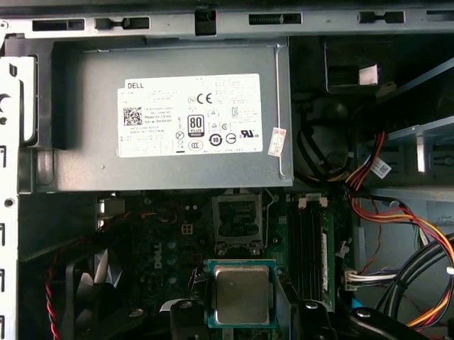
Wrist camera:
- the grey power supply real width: 79mm.
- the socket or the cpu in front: The cpu.
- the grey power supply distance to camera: 152mm.
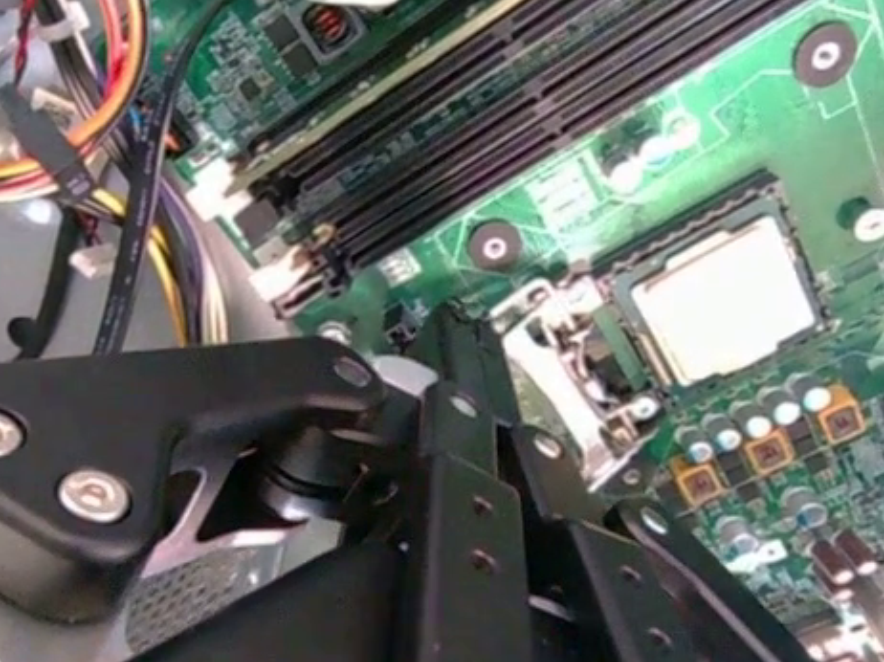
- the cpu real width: 34mm.
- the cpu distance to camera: 172mm.
